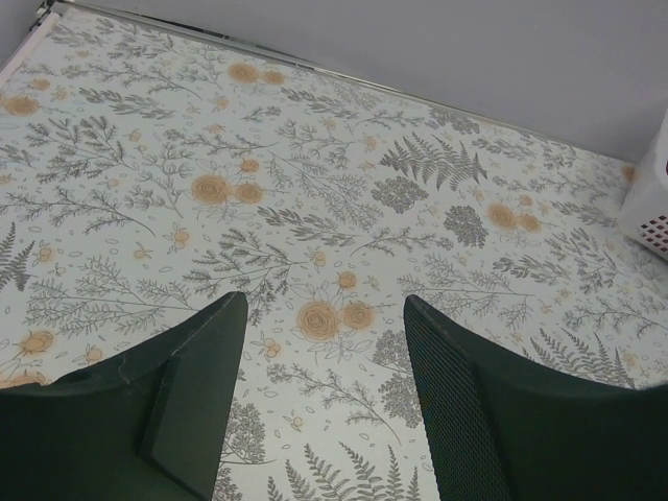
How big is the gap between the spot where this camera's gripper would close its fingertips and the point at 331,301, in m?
0.256

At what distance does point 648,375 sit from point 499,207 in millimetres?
250

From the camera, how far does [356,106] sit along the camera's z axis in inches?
22.06

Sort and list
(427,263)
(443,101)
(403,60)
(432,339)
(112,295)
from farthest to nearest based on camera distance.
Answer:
(443,101) > (403,60) > (427,263) > (112,295) > (432,339)

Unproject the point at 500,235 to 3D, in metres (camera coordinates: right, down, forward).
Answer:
(0.215, -0.023, 0.503)

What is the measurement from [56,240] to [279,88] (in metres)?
0.327

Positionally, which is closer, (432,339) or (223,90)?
(432,339)

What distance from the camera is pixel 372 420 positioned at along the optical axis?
355mm

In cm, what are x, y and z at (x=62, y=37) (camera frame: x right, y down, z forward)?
(-32.5, -26.7, 49.8)

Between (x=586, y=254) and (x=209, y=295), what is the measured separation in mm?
467

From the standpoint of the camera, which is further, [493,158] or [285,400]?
[493,158]

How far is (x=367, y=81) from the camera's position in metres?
0.596

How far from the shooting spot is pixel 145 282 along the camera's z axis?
0.369m

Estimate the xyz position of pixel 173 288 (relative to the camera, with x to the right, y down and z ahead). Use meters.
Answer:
(-0.139, 0.031, 0.373)

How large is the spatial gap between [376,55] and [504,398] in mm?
615

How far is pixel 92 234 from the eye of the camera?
1.248ft

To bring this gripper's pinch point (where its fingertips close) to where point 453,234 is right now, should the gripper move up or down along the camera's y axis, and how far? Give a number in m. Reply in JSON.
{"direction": "up", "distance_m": 0.042}

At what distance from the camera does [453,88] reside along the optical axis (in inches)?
24.44

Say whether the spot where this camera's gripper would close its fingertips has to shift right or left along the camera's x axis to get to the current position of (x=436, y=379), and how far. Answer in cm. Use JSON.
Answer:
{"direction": "right", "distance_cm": 3.0}

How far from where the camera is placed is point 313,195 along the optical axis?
0.465 meters

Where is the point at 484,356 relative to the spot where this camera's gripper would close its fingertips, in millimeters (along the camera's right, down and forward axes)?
(36, 4, -61)

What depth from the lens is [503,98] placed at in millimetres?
626

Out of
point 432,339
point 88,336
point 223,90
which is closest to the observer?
point 432,339

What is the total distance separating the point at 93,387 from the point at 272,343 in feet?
1.021

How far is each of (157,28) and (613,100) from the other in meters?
0.668

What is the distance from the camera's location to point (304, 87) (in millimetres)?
556

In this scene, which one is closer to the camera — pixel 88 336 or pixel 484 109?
pixel 88 336
